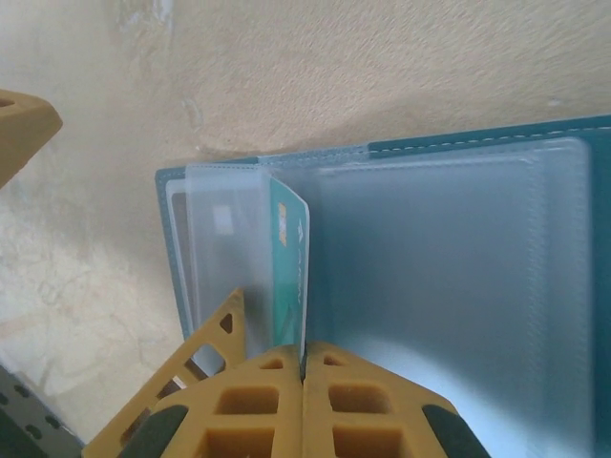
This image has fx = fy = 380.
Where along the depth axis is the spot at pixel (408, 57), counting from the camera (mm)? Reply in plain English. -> 92 millimeters, roughly.
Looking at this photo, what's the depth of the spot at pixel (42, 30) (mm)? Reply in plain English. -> That's 208 millimeters.
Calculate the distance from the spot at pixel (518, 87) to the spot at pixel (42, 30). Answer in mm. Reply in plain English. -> Roughly 244 millimeters in a straight line.
